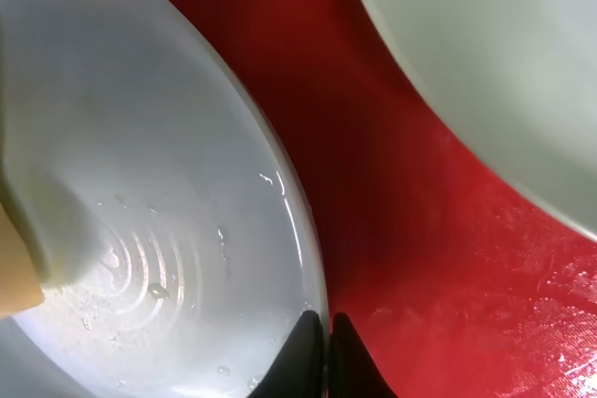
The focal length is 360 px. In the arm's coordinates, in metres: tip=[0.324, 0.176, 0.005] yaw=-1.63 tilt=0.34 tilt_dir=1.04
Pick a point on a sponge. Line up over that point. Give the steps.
Sponge: at (7, 283)
Spot straight below the gripper: (336, 304)
Gap right in the picture ≈ -0.126 m
Gap up in the picture ≈ -0.009 m, after correcting for the viewing angle (in raw pixels, the point is above the landing spot)
Picture right, in the arm's axes = (cos(yaw), sin(yaw)) = (cos(-1.63), sin(-1.63)) = (-0.059, -0.998)
Picture up, in the arm's axes = (-sin(yaw), cos(yaw)) = (0.998, -0.059)
Move = gap right × picture right + gap up × picture up = -0.126 × (-0.059, -0.998) + (-0.009) × (0.998, -0.059) = (-0.002, 0.126) m
Target = tip + move = (0.324, 0.176) + (-0.002, 0.126) = (0.322, 0.302) m
Length of the move = √((-0.002)² + 0.126²) = 0.126 m
Lined up already (within 0.02 m)? 0.126 ≥ 0.02, so no
